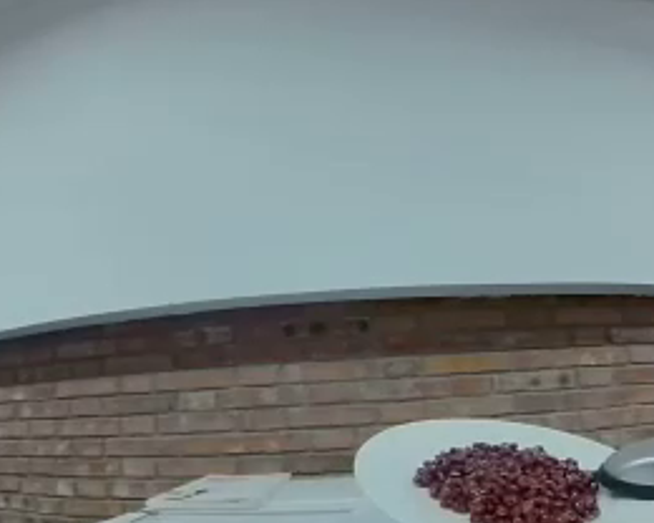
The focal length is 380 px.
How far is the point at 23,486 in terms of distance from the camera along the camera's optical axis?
917mm

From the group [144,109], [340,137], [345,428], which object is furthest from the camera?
[144,109]

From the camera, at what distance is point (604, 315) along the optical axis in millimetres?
908

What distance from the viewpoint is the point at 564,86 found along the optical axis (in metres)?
0.983

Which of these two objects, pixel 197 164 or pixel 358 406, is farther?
pixel 197 164

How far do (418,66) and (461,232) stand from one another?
496 millimetres

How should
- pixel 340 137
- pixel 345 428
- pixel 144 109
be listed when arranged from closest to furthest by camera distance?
pixel 345 428
pixel 340 137
pixel 144 109

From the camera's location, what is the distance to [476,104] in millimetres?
981

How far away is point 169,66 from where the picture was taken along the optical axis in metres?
1.146

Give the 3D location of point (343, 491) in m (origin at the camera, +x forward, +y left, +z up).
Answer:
(0.591, -0.022, -0.406)

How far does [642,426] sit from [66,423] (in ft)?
5.580

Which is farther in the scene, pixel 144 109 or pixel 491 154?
pixel 144 109

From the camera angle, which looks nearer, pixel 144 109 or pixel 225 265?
pixel 225 265

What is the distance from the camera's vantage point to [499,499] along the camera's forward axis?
0.127 m

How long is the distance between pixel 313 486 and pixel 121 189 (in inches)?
35.52

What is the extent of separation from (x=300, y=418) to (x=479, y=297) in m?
0.568

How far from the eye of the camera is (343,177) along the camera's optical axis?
0.948m

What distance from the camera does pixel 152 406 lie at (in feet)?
3.146

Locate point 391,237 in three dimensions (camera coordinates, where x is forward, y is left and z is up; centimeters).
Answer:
(88.9, -14.6, 5.8)

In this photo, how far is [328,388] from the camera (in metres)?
0.922

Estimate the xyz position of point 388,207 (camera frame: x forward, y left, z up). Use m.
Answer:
(0.912, -0.142, 0.129)

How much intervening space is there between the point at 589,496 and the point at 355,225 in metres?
0.810

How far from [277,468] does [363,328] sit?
42.7 cm
